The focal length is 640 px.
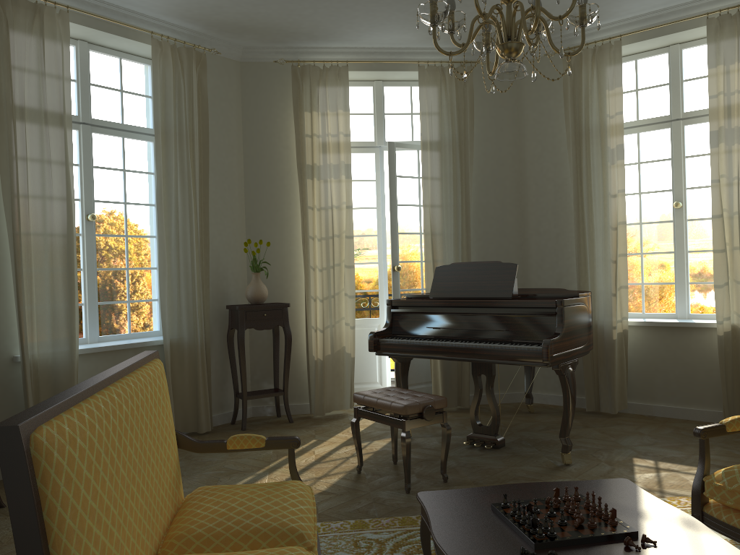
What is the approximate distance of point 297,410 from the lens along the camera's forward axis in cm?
634

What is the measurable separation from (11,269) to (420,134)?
408 centimetres

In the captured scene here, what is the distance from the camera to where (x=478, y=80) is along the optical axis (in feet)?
21.5

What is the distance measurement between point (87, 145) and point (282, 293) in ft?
7.16

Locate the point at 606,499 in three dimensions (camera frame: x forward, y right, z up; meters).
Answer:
(2.41, 0.89, -0.84)

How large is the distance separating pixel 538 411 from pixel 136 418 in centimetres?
484

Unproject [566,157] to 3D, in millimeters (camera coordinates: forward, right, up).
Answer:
(6279, 1922, 1179)

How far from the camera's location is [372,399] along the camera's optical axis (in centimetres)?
422

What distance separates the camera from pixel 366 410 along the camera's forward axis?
4318 mm

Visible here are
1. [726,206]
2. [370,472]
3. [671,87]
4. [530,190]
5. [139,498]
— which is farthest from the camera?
[530,190]

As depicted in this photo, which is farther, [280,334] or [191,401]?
[280,334]

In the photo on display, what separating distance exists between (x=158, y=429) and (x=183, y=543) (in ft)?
1.36

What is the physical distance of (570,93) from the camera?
6026mm

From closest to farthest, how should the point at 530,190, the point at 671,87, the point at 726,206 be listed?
the point at 726,206 → the point at 671,87 → the point at 530,190

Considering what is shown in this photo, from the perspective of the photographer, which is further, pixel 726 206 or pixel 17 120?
pixel 726 206

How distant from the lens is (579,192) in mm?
6015

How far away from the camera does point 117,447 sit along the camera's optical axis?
1768 millimetres

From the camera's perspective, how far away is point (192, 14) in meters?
5.41

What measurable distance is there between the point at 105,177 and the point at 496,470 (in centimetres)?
399

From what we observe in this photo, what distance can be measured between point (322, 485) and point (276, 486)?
1.84 m

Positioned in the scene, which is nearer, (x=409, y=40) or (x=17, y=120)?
(x=17, y=120)

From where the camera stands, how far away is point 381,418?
416 centimetres

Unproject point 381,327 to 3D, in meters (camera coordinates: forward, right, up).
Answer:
(6.75, 0.13, -0.52)
